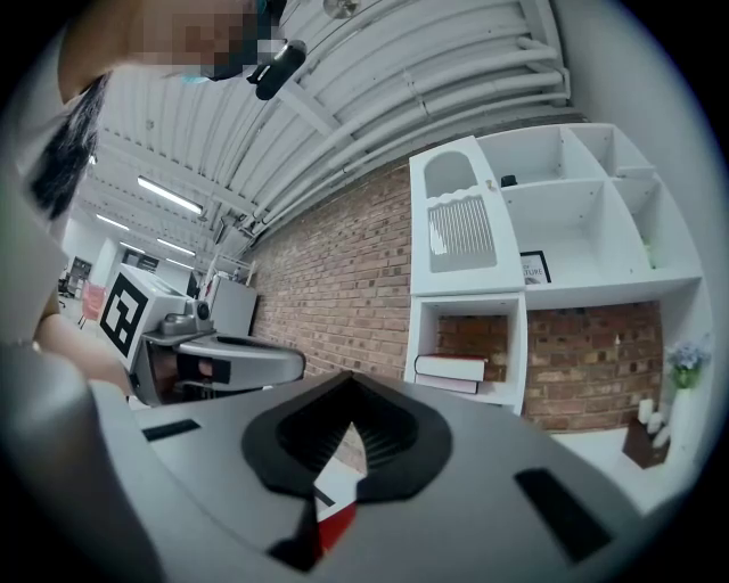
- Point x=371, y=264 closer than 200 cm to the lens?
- yes
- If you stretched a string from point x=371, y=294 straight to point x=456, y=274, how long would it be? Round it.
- 59 cm
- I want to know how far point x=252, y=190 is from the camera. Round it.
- 209 cm
